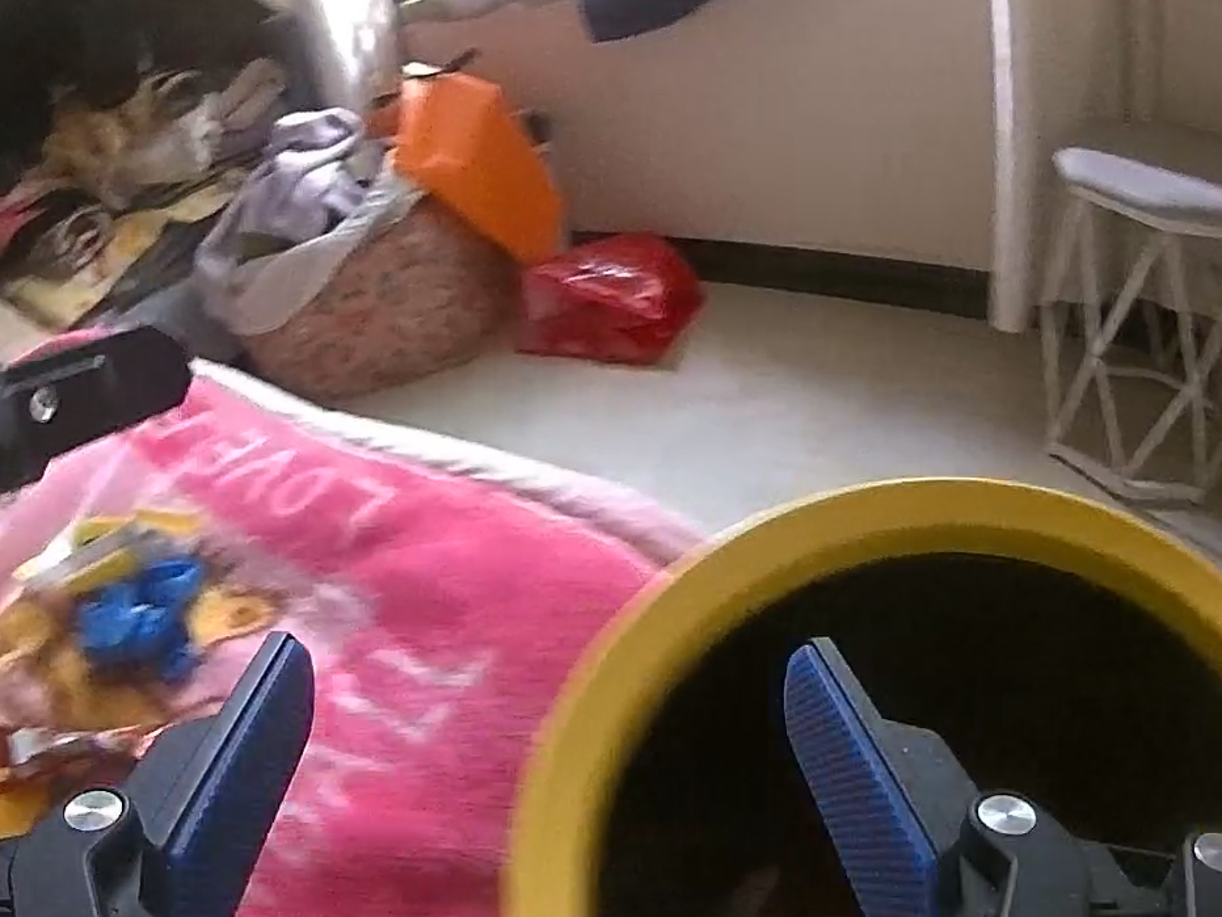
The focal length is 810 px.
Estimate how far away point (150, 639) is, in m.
0.34
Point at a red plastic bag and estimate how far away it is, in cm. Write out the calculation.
Position in the image: (618, 297)
Endpoints: (524, 292), (702, 303)
Size in pixels = √((702 − 524)² + (303 − 292)²) = 178 px
Actual size ≈ 35.9 cm
Depth = focal length × actual size ÷ size in pixels = 810 × 35.9 ÷ 178 = 163.4 cm
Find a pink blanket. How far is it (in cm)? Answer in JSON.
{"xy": [442, 605], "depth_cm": 34.7}
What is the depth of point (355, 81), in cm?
174.5
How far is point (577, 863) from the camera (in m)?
0.19
